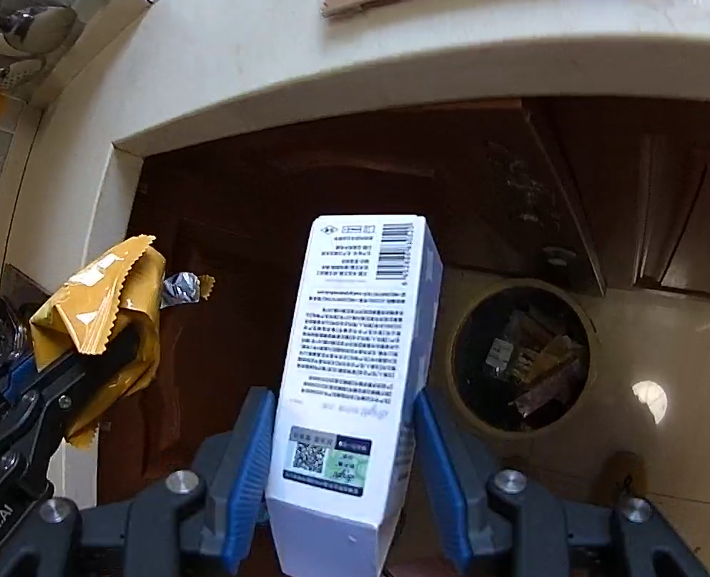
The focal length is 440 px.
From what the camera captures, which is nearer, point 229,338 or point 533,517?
point 533,517

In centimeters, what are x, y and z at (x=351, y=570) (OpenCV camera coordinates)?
(-0.1, 7.8, 10.3)

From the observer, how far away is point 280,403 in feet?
0.374

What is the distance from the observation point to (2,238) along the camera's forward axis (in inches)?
25.28

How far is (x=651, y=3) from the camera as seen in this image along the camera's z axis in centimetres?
9.6

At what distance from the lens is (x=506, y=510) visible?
2.85 inches

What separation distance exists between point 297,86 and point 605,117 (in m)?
0.151

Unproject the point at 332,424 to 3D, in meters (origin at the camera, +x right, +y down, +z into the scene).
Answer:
(-0.005, 0.034, 0.106)

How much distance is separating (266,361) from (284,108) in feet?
1.309

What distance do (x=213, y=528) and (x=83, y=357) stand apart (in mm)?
98

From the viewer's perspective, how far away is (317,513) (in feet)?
0.324

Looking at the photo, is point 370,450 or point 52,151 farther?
point 52,151

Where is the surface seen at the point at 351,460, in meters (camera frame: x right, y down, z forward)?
(-0.001, 0.042, 0.101)

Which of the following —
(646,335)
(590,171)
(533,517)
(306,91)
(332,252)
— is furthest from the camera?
(646,335)

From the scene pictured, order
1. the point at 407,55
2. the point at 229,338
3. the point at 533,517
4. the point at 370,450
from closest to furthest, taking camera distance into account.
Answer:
the point at 533,517 < the point at 370,450 < the point at 407,55 < the point at 229,338

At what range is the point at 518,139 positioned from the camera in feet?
0.669

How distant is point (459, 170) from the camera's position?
0.284 m

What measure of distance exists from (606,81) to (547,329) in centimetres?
63.5

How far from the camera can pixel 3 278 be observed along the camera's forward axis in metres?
0.600

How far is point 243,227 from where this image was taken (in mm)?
498

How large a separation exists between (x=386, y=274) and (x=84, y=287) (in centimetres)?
10.4

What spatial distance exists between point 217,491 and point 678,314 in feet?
2.671

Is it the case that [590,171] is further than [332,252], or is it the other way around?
[590,171]
